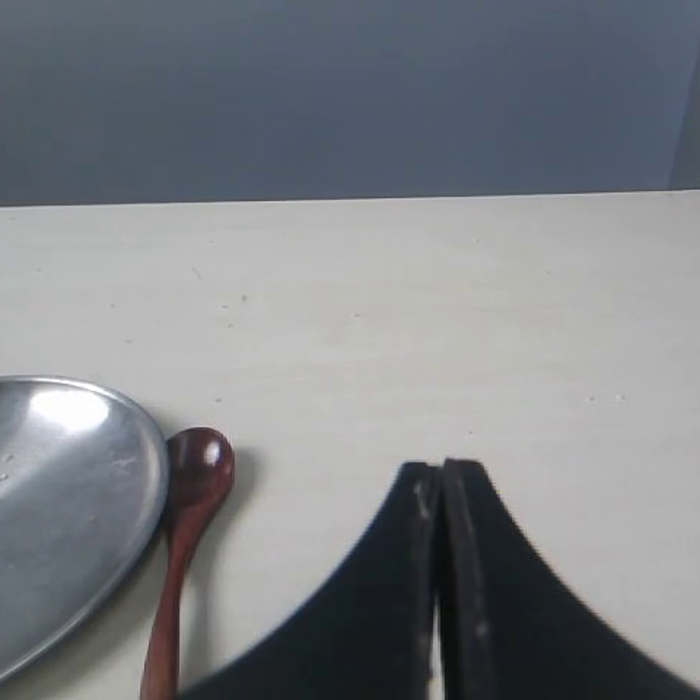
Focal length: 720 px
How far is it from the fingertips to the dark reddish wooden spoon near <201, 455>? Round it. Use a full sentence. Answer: Measured at the fingertips, my distance to the dark reddish wooden spoon near <201, 455> is 27 centimeters.
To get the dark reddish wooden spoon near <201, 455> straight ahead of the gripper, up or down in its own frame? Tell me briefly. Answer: It's down in the gripper's frame.
